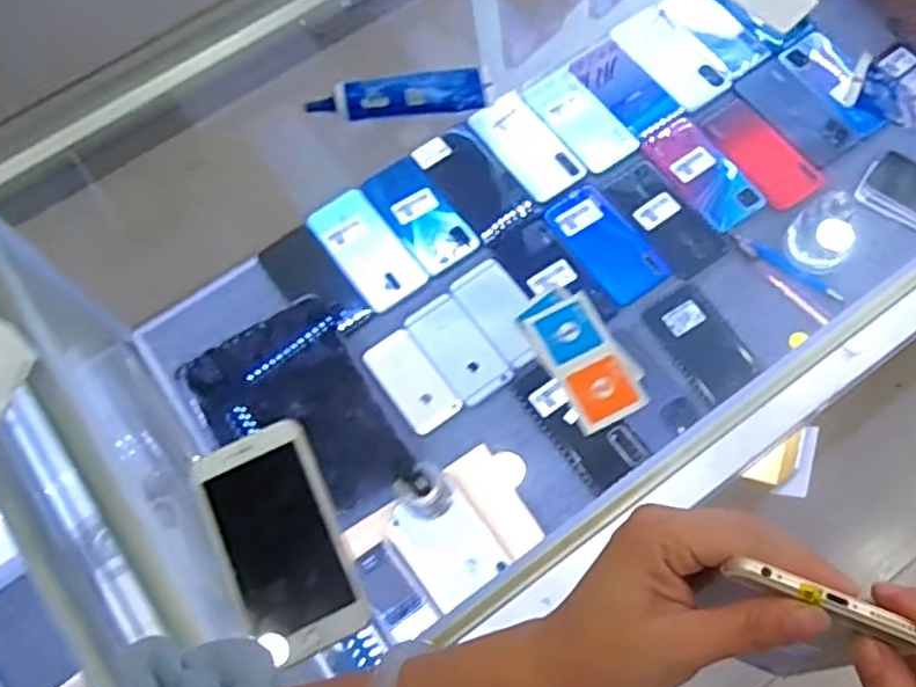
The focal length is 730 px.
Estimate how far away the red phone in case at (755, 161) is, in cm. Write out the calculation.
Edge pixels: (720, 105), (805, 202)
Actual size across the view ≈ 15.9 cm
Size in the image = √((805 - 720)² + (202 - 105)²) = 129 px
Depth = focal length × actual size / size in the image = 730 × 15.9 / 129 = 90.0 cm
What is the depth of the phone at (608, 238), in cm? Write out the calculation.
Edge pixels: (563, 196), (648, 293)
Actual size across the view ≈ 15.4 cm
Size in the image = √((648 - 563)² + (293 - 196)²) = 129 px
Depth = focal length × actual size / size in the image = 730 × 15.4 / 129 = 87.1 cm
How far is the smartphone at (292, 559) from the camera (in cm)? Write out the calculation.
Edge pixels: (240, 437), (318, 654)
Actual size across the view ≈ 15.2 cm
Size in the image = √((318 - 240)² + (654 - 437)²) = 231 px
Depth = focal length × actual size / size in the image = 730 × 15.2 / 231 = 48.0 cm
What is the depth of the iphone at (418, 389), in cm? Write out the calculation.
Edge pixels: (379, 341), (442, 424)
Actual size across the view ≈ 11.7 cm
Size in the image = √((442 - 379)² + (424 - 341)²) = 104 px
Depth = focal length × actual size / size in the image = 730 × 11.7 / 104 = 82.1 cm
